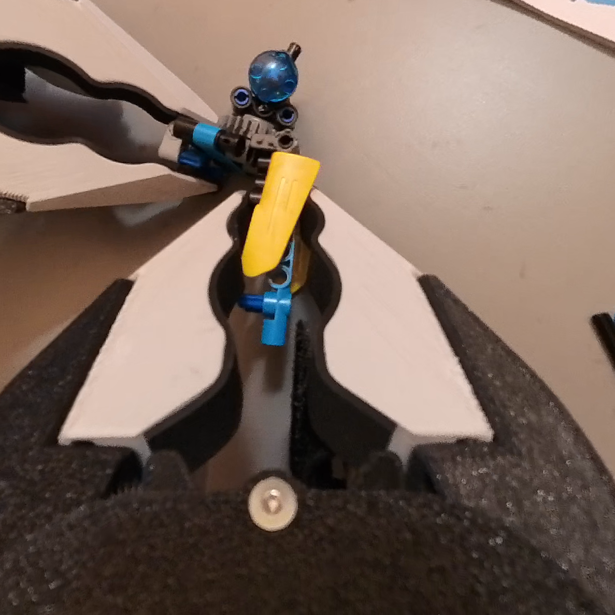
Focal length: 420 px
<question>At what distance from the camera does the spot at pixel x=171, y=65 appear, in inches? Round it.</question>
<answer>The spot at pixel x=171, y=65 sits about 7 in away.</answer>
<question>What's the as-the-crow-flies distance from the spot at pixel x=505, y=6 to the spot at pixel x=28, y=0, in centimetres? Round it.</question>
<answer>About 16 cm.</answer>
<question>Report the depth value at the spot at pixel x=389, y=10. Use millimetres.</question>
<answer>I'd say 152 mm.</answer>
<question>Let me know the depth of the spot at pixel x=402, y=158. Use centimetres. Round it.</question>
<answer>Estimated at 15 cm.</answer>
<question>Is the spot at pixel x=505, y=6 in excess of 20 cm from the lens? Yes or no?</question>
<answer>no</answer>
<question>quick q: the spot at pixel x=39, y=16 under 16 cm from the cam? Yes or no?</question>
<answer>yes</answer>
